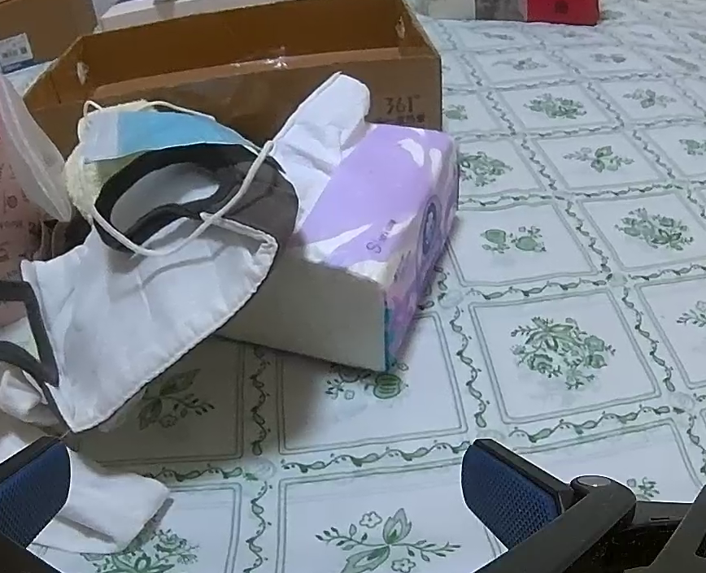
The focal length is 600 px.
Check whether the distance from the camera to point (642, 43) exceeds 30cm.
Yes

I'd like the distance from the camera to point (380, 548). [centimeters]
22.1

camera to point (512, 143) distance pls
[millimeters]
443

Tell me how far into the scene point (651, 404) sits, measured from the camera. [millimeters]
262

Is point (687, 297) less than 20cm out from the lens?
No

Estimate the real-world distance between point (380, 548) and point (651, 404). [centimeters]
14.5

